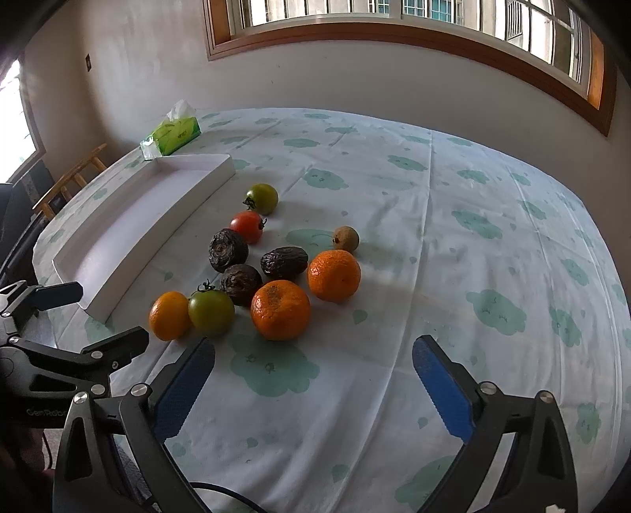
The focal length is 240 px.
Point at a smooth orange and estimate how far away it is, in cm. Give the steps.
Location: (279, 309)
Endpoints: (250, 310), (310, 310)
Apparent span = 310 - 250 = 60 px
Real span ≈ 4.0 cm
Distance from the camera = focal length × real span / apparent span = 240 × 4.0 / 60 = 16.0 cm
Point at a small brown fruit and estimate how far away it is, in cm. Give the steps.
Location: (345, 237)
Endpoints: (333, 235), (359, 242)
Apparent span = √((359 - 333)² + (242 - 235)²) = 27 px
Real span ≈ 2.3 cm
Distance from the camera = focal length × real span / apparent span = 240 × 2.3 / 27 = 20.4 cm
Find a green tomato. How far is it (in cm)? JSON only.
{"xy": [261, 200], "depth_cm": 24.4}
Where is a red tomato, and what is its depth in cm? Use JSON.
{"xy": [248, 223], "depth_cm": 22.0}
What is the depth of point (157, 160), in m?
0.370
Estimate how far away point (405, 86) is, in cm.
54.3
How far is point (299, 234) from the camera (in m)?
0.241
